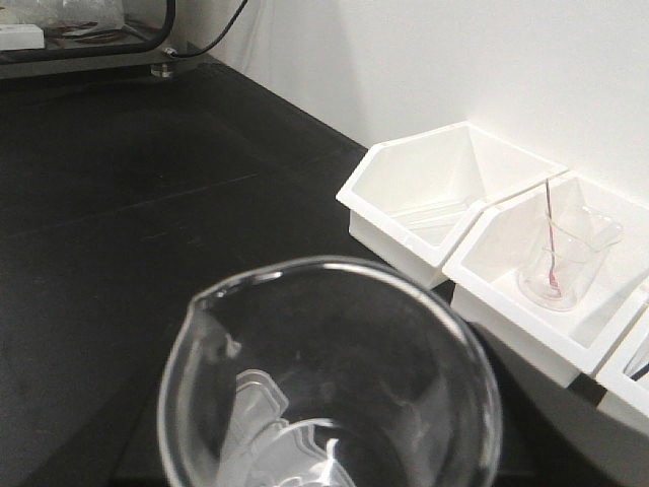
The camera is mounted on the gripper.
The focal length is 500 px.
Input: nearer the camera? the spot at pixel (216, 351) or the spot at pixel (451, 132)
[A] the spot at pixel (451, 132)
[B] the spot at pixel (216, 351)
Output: [B]
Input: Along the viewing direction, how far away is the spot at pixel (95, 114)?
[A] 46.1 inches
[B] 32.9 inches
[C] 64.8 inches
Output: [B]
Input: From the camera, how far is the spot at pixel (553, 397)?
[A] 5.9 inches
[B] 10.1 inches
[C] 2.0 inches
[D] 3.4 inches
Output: [D]
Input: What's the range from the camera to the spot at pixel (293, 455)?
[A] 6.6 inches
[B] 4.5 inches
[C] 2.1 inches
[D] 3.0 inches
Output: [B]
